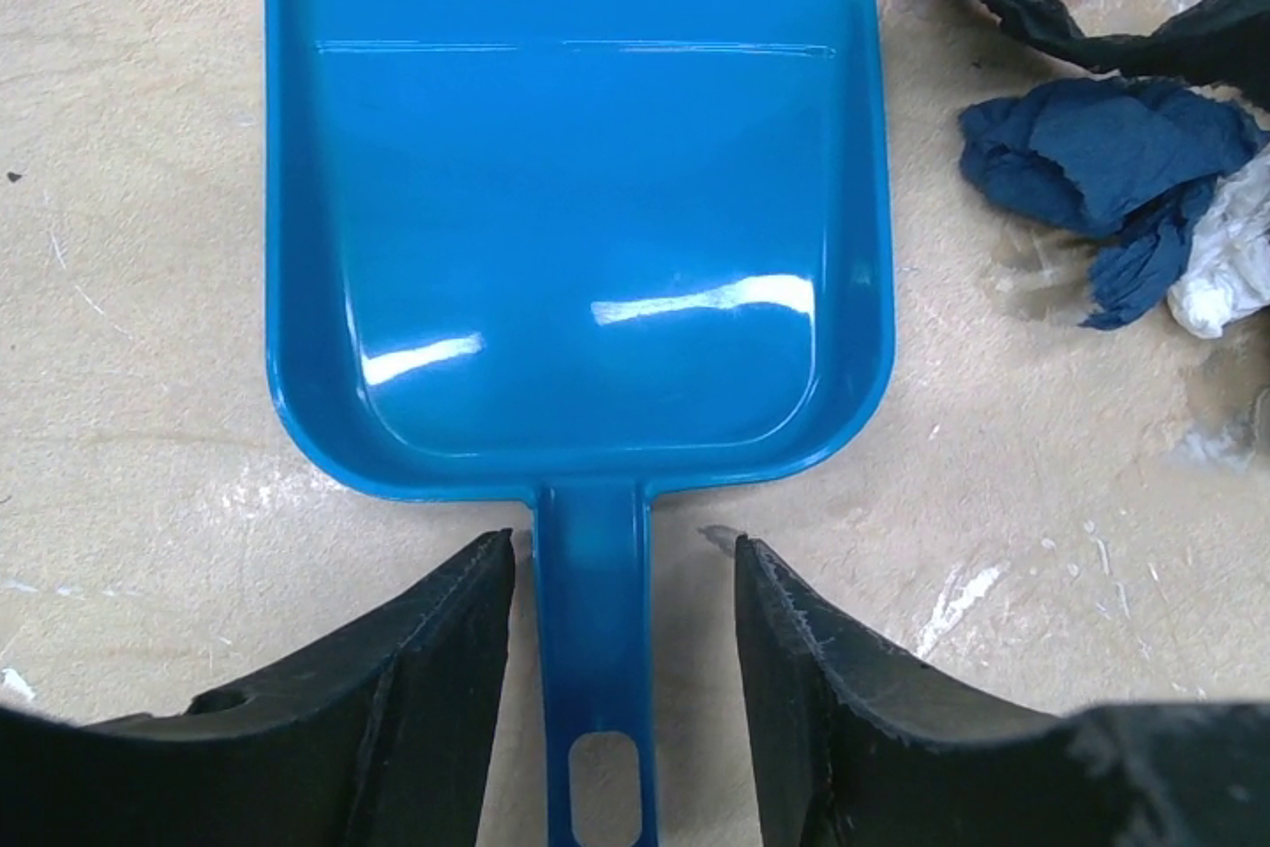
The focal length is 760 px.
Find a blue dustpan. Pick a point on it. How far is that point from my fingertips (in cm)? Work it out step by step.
Where the fingertips would meet: pixel (621, 554), depth ≈ 14.8 cm
Blue dustpan: pixel (572, 265), depth ≈ 15.9 cm
Forward = object depth − fingertip depth = 15.9 − 14.8 = 1.1 cm
Right of the fingertips ≈ -1.1 cm
Down from the fingertips ≈ -5.9 cm
Straight-line distance = √(forward² + right² + down²) = √(1.1² + (-1.1)² + (-5.9)²) = 6.1 cm
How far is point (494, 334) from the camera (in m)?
0.16
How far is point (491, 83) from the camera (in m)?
0.16
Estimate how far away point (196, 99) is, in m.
0.16
